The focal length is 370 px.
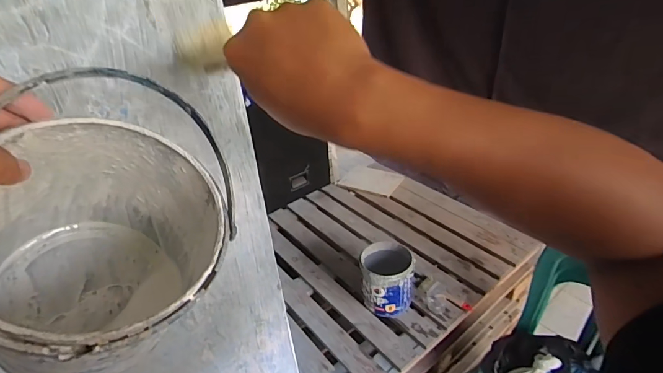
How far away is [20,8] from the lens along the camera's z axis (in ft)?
1.01

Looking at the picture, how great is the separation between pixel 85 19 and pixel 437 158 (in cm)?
33.3

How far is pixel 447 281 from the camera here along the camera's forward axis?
1.40 metres

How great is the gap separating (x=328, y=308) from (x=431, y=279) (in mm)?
396

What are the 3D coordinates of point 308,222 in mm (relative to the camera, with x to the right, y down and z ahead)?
(-113, 177, 1807)

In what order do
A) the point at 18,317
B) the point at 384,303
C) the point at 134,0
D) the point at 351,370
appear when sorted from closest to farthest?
1. the point at 18,317
2. the point at 134,0
3. the point at 351,370
4. the point at 384,303

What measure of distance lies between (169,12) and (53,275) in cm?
27.1

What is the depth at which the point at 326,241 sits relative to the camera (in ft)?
5.39

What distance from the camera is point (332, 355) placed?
120.1cm

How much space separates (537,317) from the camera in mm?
1212

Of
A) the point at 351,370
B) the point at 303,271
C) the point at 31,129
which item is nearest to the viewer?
the point at 31,129

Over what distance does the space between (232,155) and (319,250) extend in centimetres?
118.1

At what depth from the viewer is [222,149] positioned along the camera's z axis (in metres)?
0.46

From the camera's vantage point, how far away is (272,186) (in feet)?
6.01

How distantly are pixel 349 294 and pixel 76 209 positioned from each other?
1.14m

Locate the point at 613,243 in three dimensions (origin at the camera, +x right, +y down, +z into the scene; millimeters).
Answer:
(194, 39, 254)

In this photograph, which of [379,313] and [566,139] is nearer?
[566,139]

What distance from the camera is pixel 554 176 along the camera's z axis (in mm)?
248

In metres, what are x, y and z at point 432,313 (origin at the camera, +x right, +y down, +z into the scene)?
(0.349, 0.442, 1.287)

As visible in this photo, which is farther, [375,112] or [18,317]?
[18,317]

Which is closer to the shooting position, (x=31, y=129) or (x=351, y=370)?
(x=31, y=129)

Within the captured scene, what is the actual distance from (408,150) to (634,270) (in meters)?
0.18

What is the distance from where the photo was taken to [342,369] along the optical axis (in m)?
1.15
